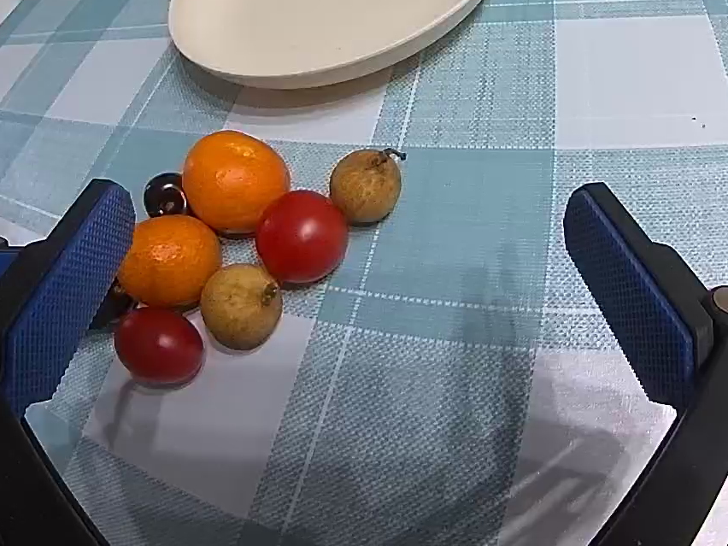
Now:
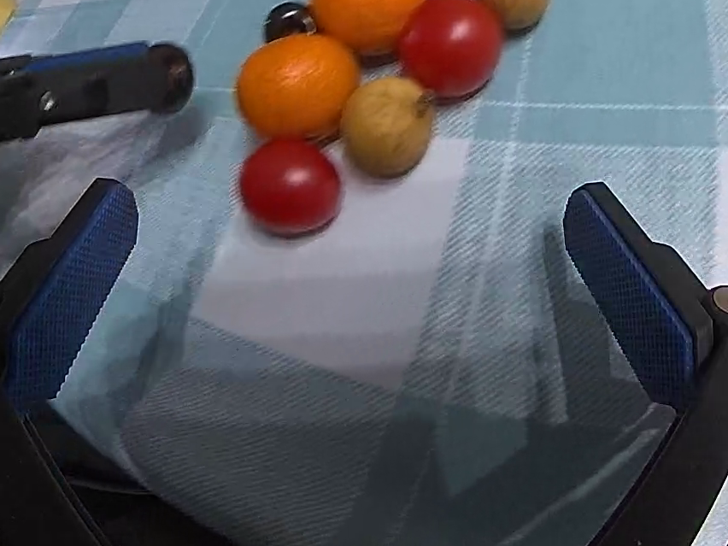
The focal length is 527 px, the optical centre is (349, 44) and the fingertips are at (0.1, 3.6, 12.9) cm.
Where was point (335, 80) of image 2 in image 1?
[198, 262]
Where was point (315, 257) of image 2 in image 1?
[178, 407]
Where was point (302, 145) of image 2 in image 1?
[170, 313]
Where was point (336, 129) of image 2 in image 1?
[198, 302]
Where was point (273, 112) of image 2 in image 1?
[145, 285]
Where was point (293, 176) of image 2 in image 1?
[162, 341]
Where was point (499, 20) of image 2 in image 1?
[346, 219]
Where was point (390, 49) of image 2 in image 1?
[250, 231]
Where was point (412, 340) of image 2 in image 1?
[256, 481]
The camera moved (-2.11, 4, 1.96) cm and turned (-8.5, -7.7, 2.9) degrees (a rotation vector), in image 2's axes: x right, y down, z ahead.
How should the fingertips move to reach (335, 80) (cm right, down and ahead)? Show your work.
Same point in image 1: (198, 262)
Lens distortion: too large to triangulate
Estimated depth ≈ 15.5 cm
Right of the camera = (x - centre x) · depth / focal length = (335 - 349) · 15.5 / 527 = -0.4 cm
Down from the camera = (y - centre y) · depth / focal length = (80 - 44) · 15.5 / 527 = 1.1 cm
From the fingertips = (right, down, depth) - fingertips = (-0.4, 1.1, 15.5) - (0.1, 3.6, 12.9) = (-0.5, -2.5, 2.6) cm
Would the fingertips close on that exact spot? no
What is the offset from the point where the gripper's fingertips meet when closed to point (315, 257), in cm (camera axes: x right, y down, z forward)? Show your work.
Same point in image 1: (178, 407)
Lens distortion: too large to triangulate
Estimated depth ≈ 14.9 cm
Right of the camera ≈ -1.0 cm
Down from the camera ≈ 6.4 cm
From the fingertips = (right, down, depth) - fingertips = (-1.0, 6.4, 14.9) - (0.1, 3.6, 12.9) = (-1.1, 2.8, 2.0) cm
Would the fingertips close on that exact spot? no
